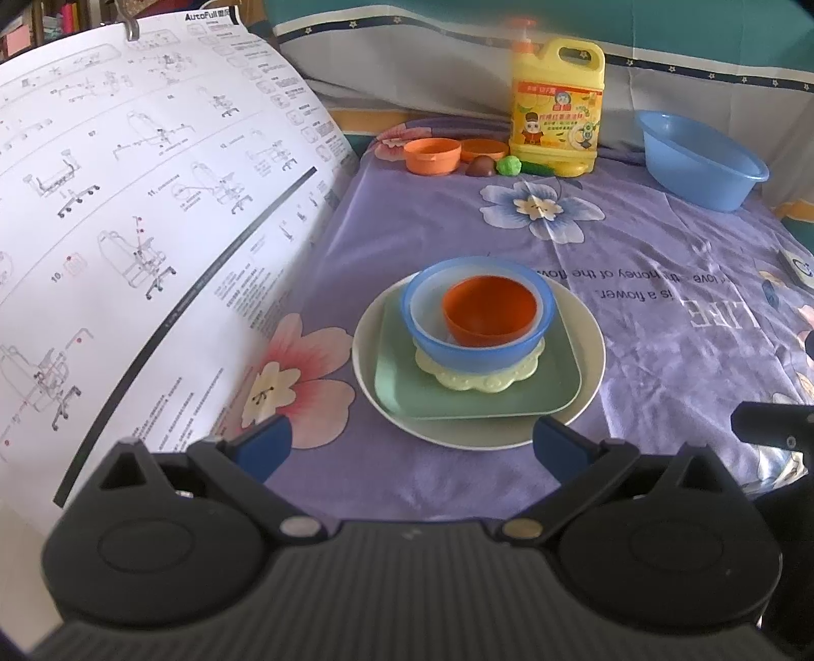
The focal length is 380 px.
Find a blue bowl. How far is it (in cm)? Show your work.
Position in the image: (422, 315)
Opposite edges: (401, 305), (550, 324)
Span in the image = √((550 − 401)² + (324 − 305)²) = 150 px
True span ≈ 10.2 cm
Depth = focal length × true span / span in the image = 380 × 10.2 / 150 = 25.8 cm
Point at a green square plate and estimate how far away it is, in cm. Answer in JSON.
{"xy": [408, 391], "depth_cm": 26.1}
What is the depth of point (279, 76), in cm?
56.5
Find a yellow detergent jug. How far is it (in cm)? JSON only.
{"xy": [558, 95], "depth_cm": 46.6}
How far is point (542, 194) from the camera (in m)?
0.49
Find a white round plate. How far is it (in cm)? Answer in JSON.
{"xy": [484, 432], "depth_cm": 22.6}
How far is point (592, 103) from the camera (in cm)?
46.5
